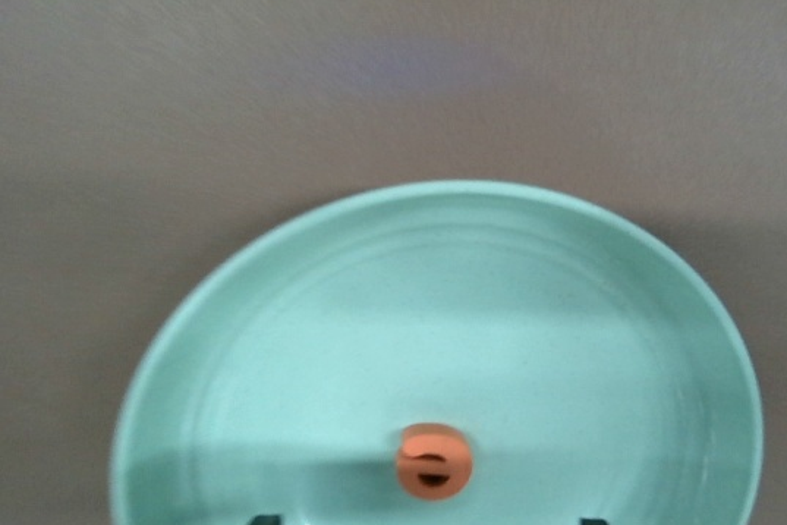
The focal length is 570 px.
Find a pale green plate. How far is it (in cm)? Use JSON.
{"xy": [441, 301], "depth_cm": 17.5}
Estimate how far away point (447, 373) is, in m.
0.18
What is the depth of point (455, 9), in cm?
15.5
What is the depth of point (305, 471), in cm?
18.9
